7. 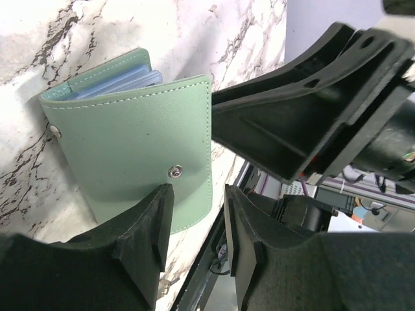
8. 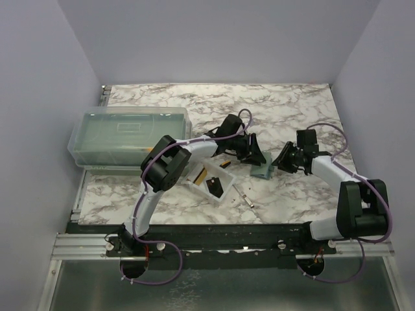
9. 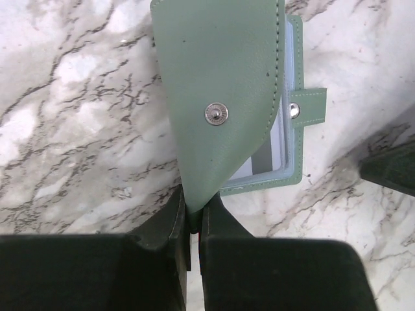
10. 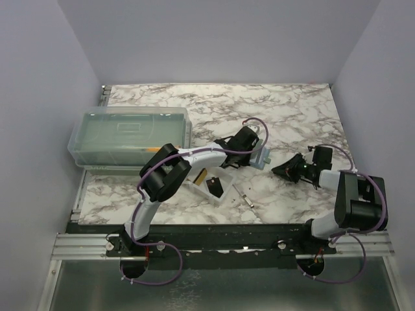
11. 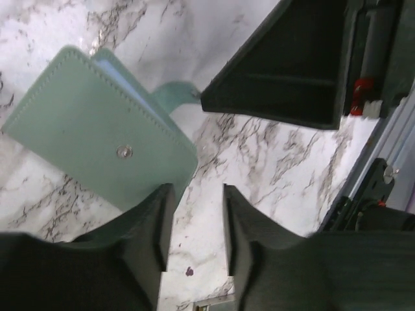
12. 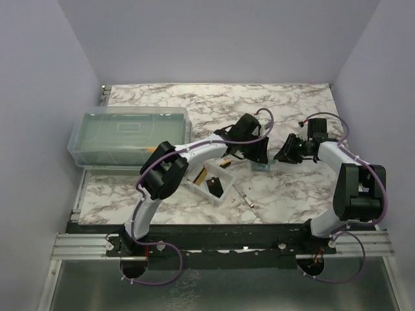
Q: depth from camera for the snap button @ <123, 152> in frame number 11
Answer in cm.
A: Approximately 13.9 centimeters.
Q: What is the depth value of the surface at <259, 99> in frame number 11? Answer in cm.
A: Around 14.3 centimeters.
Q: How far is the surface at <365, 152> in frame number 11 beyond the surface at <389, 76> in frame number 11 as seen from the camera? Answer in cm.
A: The gap is 27.1 centimeters.
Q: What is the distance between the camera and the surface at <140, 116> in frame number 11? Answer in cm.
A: It's roughly 13.5 centimeters from the lens.
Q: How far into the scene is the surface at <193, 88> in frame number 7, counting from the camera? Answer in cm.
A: It's about 12.3 centimeters away.
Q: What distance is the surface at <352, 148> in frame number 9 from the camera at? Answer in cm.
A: 18.1 centimeters.
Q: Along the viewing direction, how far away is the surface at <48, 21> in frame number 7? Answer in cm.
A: It's 10.9 centimeters away.
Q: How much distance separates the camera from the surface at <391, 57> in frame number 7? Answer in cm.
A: Roughly 12.7 centimeters.
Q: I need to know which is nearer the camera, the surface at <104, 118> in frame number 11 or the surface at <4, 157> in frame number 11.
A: Should be the surface at <104, 118> in frame number 11.
